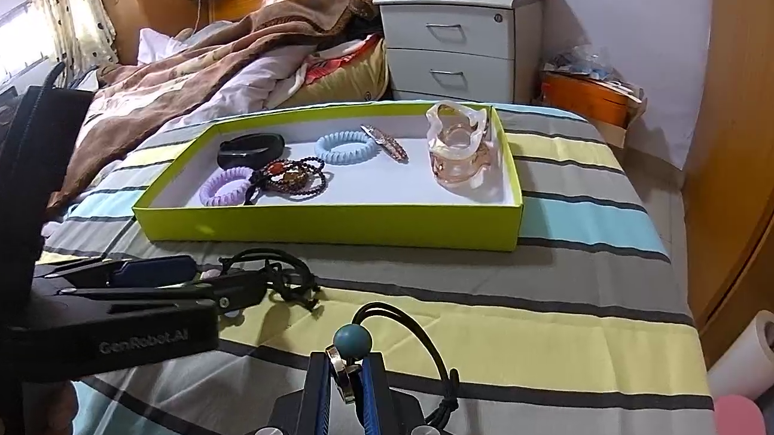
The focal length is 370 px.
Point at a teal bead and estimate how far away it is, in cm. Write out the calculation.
Location: (352, 341)
Edges: (333, 341), (371, 341)
Span in pixels = 371 - 333 = 38 px
Actual span ≈ 1.3 cm
Distance from the camera = focal length × actual span / span in pixels = 370 × 1.3 / 38 = 12.7 cm
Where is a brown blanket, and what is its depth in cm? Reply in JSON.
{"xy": [309, 18], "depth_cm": 96.2}
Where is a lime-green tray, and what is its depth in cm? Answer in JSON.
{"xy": [402, 206], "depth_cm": 19.7}
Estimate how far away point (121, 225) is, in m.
0.308
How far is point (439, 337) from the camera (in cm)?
17.4
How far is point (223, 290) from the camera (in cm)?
17.0
